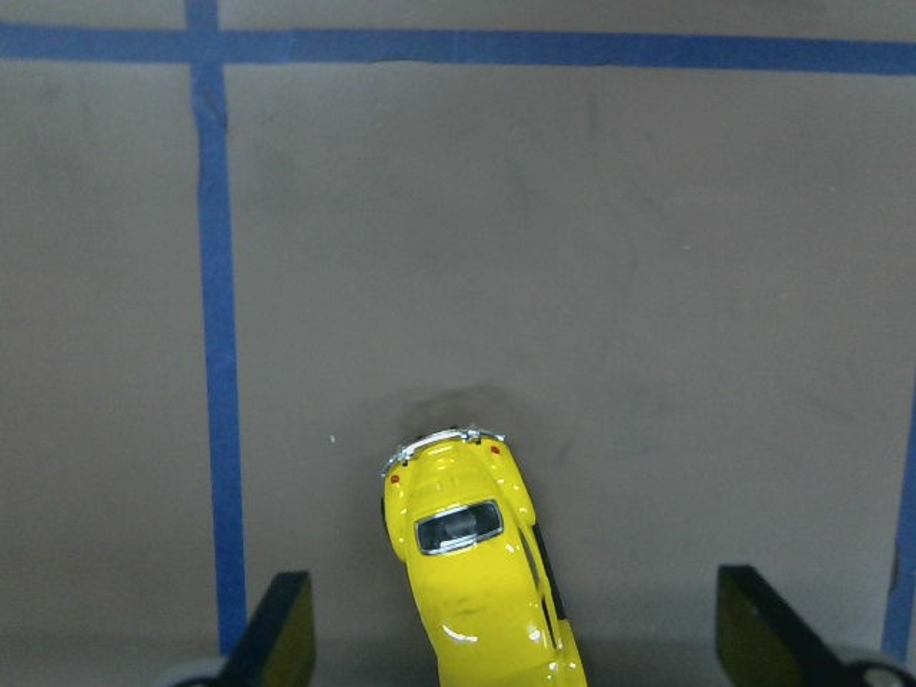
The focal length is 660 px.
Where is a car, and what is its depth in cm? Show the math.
Location: (460, 515)
Edges: (412, 589), (543, 548)
Span in the image = sqrt((543 - 412)**2 + (589 - 548)**2) = 137 px
Physical span ~ 4.3 cm
Depth = focal length * physical span / span in the image = 660 * 4.3 / 137 = 20.7 cm
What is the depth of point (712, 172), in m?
0.213
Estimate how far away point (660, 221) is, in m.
0.215
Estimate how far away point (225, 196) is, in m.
0.210
